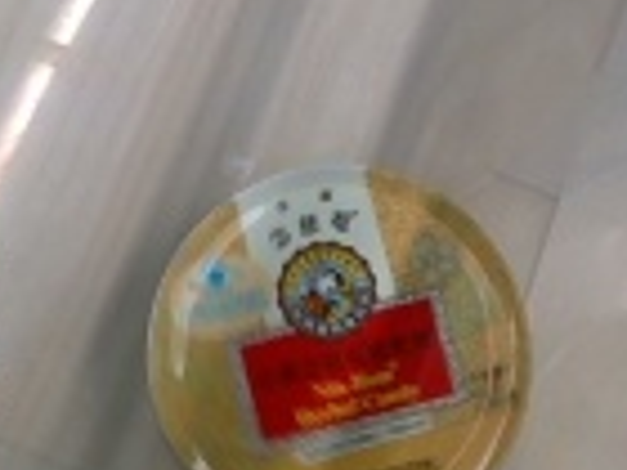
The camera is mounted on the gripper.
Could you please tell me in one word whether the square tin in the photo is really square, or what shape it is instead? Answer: Round
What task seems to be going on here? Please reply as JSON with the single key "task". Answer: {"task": "possibly reaching for or placing a candy tin, though no gripper is visible"}
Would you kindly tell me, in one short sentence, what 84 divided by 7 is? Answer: 84 divided by 7 is 12.
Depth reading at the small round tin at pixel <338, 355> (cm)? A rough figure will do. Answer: about 18 centimetres
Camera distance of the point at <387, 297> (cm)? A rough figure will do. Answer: about 18 centimetres
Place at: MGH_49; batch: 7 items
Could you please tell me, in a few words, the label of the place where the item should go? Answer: It's MGH_49.
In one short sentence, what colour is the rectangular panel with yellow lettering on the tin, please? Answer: The panel is red.
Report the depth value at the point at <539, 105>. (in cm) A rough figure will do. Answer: about 22 centimetres
